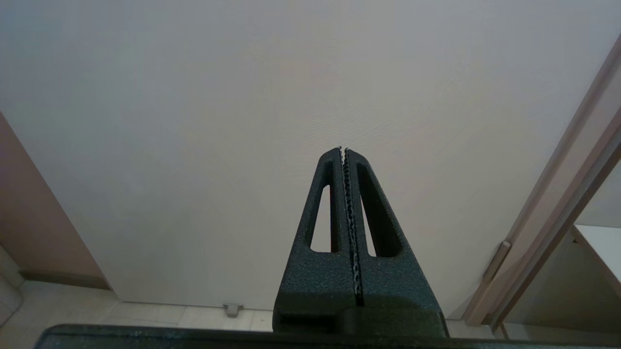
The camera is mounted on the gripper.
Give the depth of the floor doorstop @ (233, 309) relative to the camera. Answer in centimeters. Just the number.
78.6

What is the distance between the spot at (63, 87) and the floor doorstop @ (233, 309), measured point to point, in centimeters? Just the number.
60.6

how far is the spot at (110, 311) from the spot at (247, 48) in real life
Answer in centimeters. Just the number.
81.1

